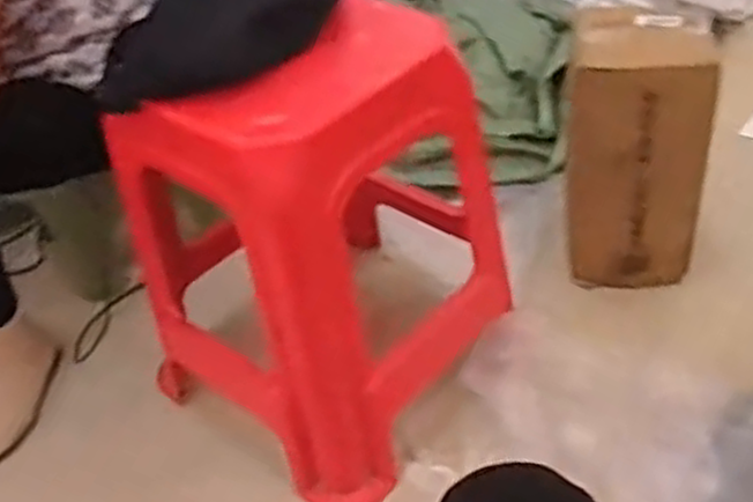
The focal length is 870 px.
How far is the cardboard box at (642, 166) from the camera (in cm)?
120.5
